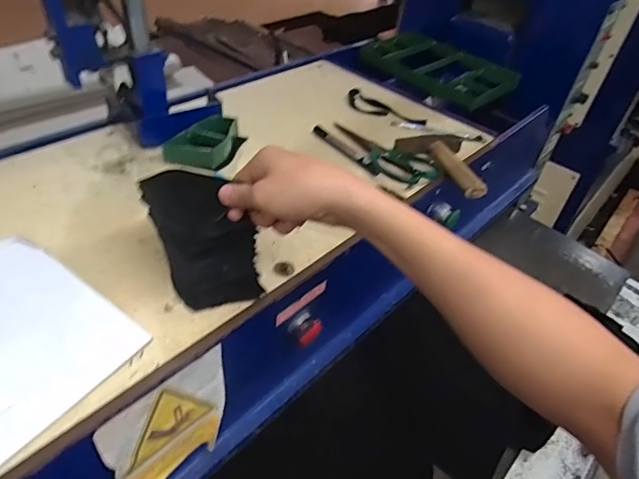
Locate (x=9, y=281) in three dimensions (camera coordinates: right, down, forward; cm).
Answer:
(-30.4, 4.1, 44.4)

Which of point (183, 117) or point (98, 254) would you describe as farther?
point (183, 117)

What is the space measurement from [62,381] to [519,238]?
0.959 m

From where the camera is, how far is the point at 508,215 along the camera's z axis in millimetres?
1130

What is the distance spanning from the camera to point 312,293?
1.768 ft

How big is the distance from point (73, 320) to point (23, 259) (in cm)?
9.8

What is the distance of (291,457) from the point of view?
0.689 metres

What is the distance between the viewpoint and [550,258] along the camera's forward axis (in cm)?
102.7

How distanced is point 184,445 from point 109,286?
0.189 m

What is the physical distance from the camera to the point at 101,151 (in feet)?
2.148

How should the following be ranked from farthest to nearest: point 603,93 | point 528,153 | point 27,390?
point 603,93 → point 528,153 → point 27,390

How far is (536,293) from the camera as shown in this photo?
13.57 inches

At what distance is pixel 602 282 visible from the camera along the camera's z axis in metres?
0.993

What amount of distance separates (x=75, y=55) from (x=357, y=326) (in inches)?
20.58

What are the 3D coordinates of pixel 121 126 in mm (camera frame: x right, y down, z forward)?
(-305, -174, 700)

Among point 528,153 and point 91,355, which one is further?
point 528,153

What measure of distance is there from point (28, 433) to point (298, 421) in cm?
42.1

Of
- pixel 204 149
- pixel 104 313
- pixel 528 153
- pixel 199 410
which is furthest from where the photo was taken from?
pixel 528 153

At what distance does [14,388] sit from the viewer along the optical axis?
1.240 ft

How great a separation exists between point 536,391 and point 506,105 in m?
0.870

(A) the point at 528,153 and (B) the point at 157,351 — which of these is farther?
(A) the point at 528,153

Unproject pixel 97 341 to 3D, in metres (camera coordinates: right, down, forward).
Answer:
(-0.205, 0.094, 0.419)

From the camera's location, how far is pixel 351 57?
0.988 meters
